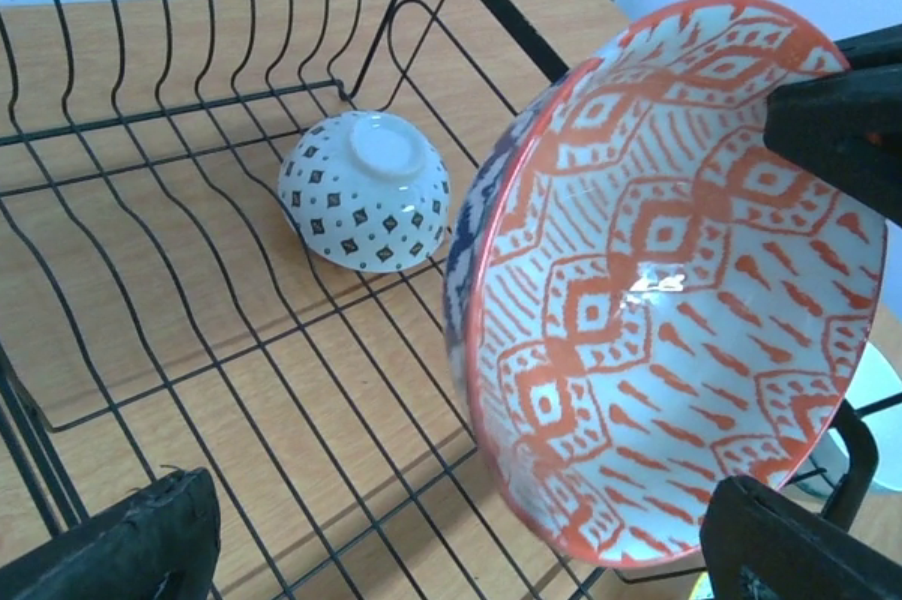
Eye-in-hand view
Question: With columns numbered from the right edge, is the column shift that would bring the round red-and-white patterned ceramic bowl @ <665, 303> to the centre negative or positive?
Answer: Positive

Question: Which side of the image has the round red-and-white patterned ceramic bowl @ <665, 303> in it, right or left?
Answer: Right

